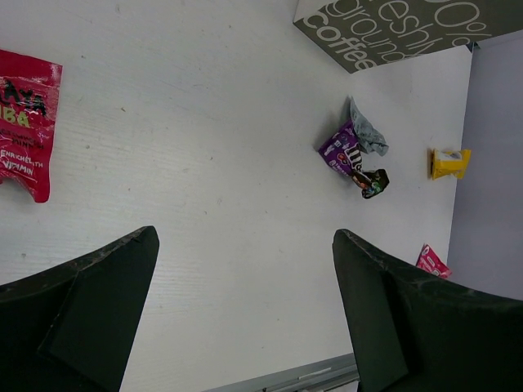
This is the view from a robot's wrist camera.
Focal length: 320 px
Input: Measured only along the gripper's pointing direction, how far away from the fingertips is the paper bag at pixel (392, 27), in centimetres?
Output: 30.0
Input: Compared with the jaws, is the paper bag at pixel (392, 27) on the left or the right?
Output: right
